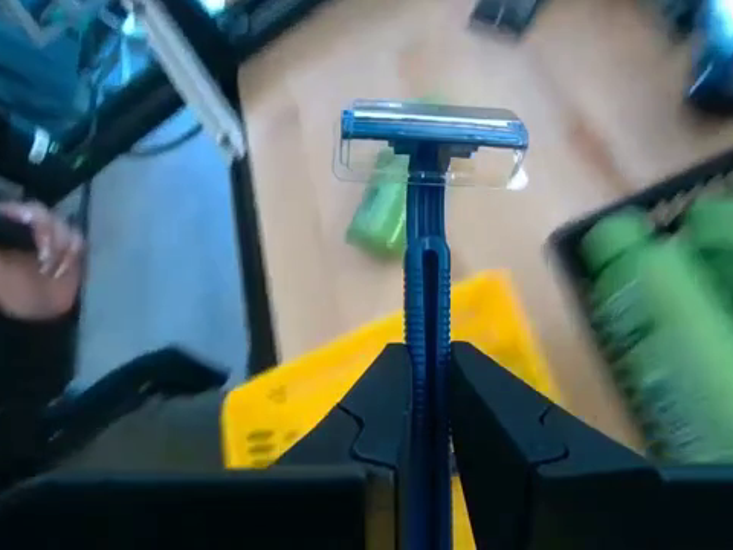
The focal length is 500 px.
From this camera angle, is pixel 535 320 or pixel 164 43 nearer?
pixel 535 320

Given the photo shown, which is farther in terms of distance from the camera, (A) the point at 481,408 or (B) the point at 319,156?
(B) the point at 319,156

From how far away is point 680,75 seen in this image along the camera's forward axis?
0.801 ft

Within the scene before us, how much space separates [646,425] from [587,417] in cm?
6.0

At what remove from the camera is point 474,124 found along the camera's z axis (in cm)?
9.9

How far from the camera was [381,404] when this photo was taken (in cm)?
7.4

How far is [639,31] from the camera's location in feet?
0.868

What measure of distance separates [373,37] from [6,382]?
0.449 m

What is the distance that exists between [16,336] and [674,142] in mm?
536

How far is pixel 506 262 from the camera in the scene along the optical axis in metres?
0.257

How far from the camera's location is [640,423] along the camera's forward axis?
0.512ft

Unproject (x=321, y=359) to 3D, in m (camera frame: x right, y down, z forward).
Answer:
(-0.020, 0.039, 0.228)

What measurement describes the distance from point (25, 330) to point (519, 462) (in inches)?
20.55

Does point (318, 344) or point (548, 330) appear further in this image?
point (318, 344)

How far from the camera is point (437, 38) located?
0.339 m

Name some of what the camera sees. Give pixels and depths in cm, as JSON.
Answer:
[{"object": "razor", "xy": [426, 229], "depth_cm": 10.5}]

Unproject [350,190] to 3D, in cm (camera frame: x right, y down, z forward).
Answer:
(-1.0, -5.6, 32.8)

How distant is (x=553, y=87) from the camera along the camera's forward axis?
10.99 inches
